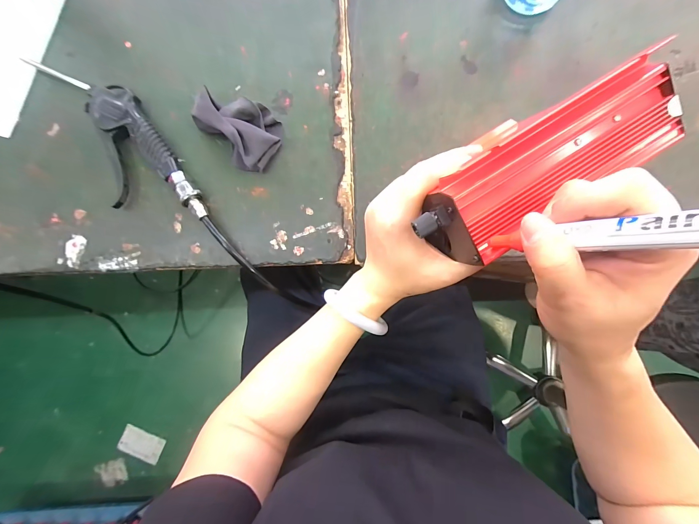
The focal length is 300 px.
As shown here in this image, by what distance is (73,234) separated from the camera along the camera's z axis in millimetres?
317

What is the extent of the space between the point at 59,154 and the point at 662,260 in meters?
0.505

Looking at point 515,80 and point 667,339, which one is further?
point 667,339

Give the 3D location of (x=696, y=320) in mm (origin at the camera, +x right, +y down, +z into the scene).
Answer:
(599, 101, 512)

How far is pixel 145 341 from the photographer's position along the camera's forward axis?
3.101 feet

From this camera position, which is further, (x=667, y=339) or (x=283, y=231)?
(x=667, y=339)

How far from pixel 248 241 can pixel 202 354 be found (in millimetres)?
906

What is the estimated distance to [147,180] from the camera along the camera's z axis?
0.328m

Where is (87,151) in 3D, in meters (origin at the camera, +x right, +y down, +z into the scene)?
(-0.282, -0.119, 0.319)

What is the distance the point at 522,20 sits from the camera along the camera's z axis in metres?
0.351

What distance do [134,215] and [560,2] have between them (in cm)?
54.3

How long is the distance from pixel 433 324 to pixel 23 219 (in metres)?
0.539

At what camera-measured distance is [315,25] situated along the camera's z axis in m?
0.347

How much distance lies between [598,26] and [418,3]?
0.213 m

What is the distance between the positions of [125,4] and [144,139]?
0.176 meters

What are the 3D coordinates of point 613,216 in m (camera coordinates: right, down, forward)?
(0.123, -0.021, 0.138)

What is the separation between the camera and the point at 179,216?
0.328 m

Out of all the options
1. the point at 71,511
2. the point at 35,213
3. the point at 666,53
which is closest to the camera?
the point at 35,213

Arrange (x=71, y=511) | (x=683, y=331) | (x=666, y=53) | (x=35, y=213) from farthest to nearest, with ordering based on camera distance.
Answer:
1. (x=71, y=511)
2. (x=683, y=331)
3. (x=666, y=53)
4. (x=35, y=213)

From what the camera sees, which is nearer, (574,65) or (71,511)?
(574,65)

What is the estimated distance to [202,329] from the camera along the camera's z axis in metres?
1.032

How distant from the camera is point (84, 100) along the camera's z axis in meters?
0.319

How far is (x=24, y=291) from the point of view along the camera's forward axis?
36.1 centimetres
